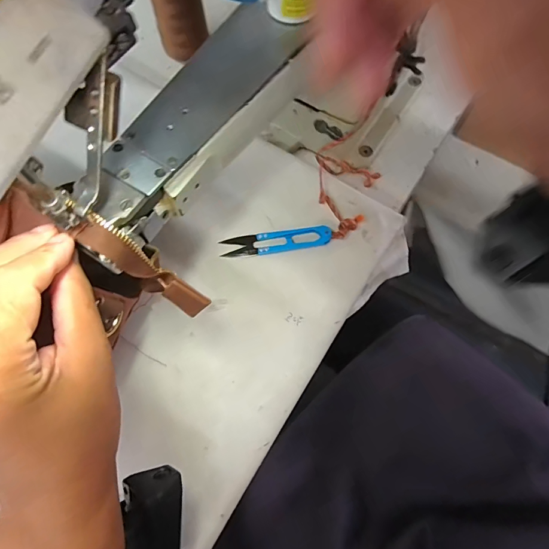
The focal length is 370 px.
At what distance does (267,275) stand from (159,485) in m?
0.18

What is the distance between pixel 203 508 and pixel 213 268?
19.3 centimetres

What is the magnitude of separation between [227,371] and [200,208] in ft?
0.53

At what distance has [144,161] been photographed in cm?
22.4

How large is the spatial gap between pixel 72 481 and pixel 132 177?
160 mm

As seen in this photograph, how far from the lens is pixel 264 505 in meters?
0.38

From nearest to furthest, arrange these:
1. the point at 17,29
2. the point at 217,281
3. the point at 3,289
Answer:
the point at 17,29 < the point at 3,289 < the point at 217,281

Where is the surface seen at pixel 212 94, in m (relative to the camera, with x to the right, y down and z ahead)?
(-0.042, -0.122, 0.251)

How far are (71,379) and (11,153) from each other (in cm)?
11.1

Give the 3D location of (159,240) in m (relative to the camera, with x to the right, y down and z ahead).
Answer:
(-0.109, -0.033, 0.353)

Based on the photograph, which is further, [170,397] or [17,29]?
[170,397]

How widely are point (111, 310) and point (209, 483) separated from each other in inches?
6.06

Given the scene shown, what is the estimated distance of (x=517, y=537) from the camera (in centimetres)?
33.0

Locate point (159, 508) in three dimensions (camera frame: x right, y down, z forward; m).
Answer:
(-0.069, 0.141, 0.225)

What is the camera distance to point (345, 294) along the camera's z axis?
333 mm

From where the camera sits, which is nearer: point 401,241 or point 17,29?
point 17,29

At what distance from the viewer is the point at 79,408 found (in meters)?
0.17

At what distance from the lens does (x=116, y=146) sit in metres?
0.23

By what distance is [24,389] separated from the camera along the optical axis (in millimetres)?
147

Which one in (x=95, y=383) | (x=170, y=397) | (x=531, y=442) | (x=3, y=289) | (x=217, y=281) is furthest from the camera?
(x=531, y=442)

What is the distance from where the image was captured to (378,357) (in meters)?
0.45

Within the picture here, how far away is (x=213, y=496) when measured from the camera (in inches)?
11.11

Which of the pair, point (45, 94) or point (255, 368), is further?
point (255, 368)
